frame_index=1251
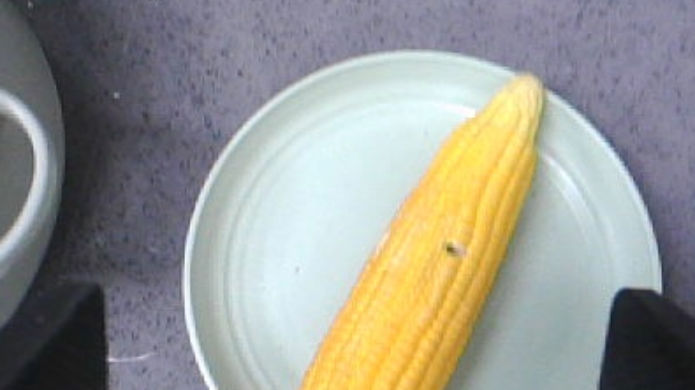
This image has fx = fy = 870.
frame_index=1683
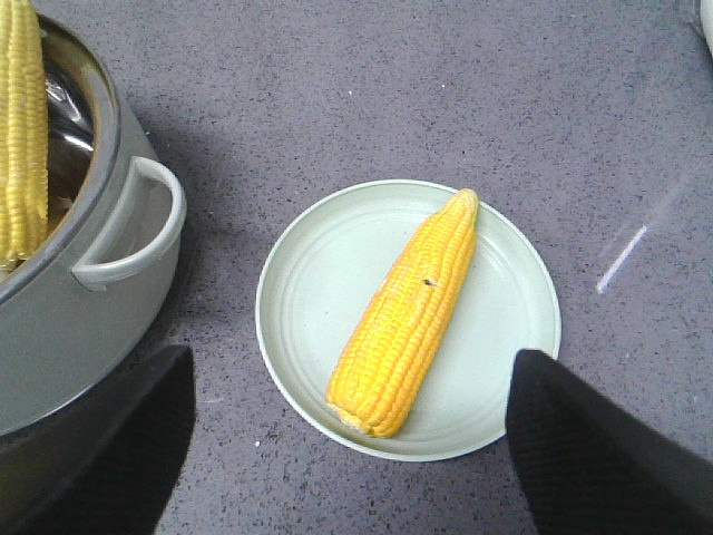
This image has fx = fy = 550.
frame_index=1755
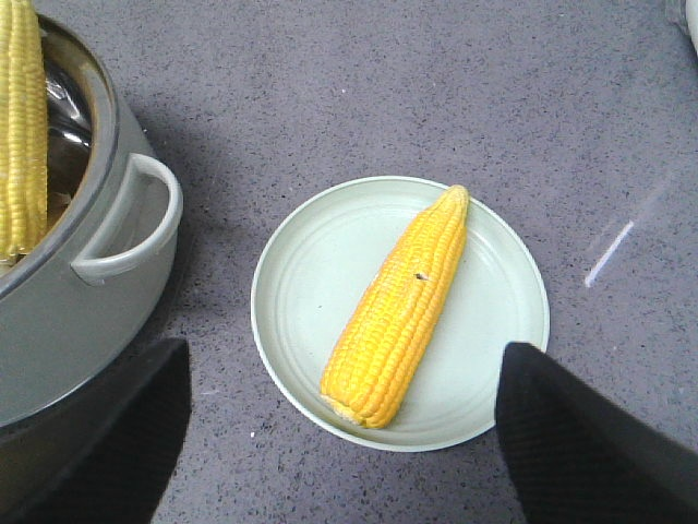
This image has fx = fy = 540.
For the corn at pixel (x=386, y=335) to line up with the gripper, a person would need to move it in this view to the left.
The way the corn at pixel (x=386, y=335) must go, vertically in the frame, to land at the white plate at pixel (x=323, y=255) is up.
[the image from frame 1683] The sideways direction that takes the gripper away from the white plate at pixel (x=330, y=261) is right.
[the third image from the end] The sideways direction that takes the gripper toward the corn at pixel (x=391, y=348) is right.
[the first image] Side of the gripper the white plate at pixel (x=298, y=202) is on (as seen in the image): left
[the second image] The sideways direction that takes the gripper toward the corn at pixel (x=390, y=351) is right.
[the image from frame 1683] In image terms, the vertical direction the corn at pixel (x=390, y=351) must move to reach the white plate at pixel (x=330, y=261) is up.
